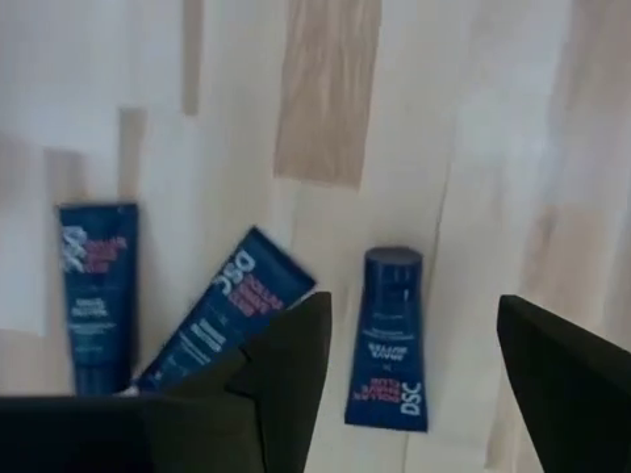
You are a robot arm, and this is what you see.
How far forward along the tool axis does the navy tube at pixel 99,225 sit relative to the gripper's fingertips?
0.121 m
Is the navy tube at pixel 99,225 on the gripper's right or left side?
left
